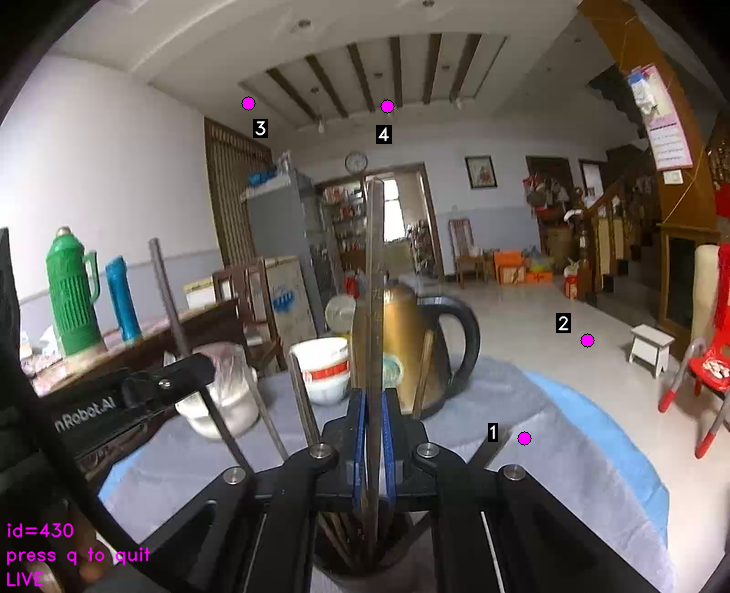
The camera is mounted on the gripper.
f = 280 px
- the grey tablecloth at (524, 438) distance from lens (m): 0.32
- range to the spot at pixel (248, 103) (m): 2.14
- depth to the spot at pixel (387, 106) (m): 2.43
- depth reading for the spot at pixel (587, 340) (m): 1.65
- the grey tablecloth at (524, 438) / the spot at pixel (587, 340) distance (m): 1.96
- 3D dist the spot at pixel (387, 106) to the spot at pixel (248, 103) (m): 1.53
